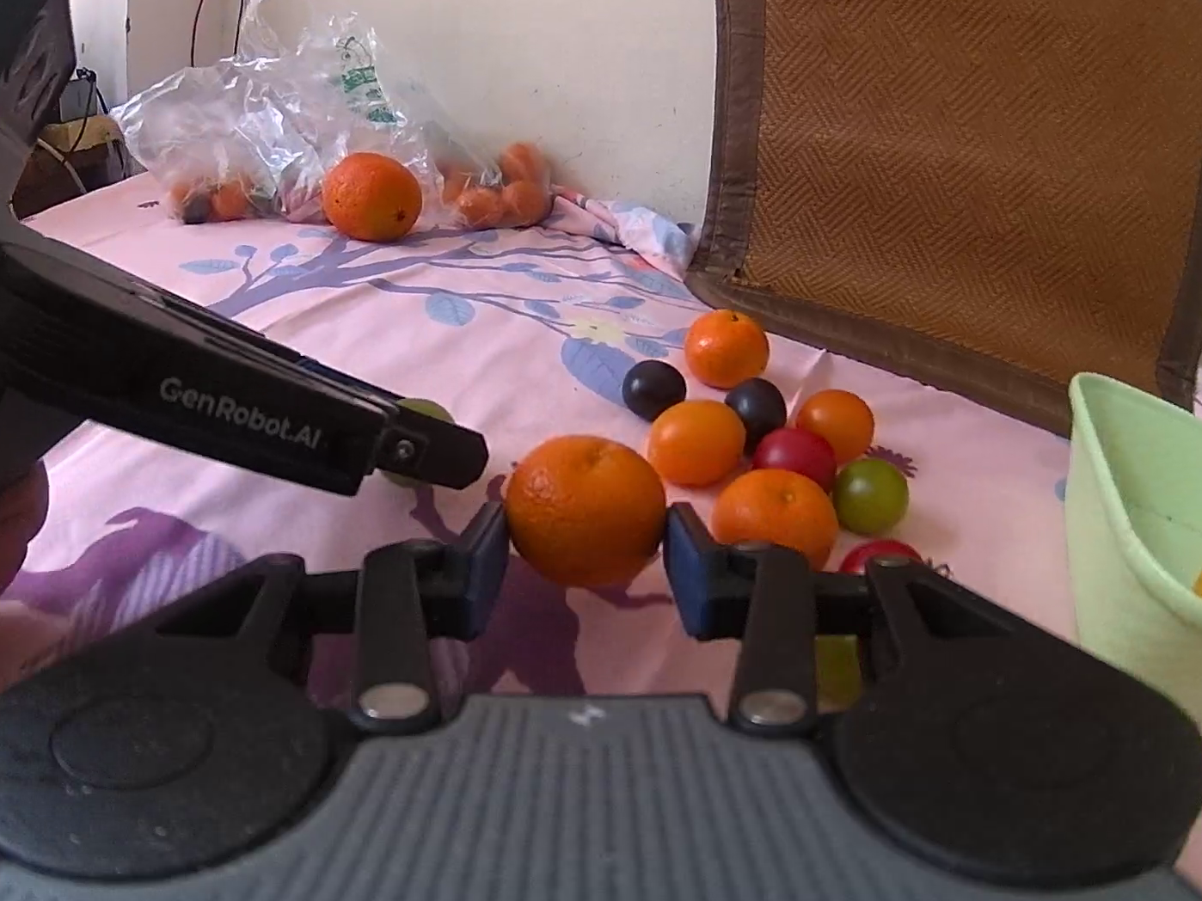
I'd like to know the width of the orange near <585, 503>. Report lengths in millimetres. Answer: Just about 32mm.
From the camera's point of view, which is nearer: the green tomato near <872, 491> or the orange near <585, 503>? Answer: Looks like the orange.
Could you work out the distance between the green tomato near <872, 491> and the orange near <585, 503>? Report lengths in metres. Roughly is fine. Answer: My estimate is 0.12m.
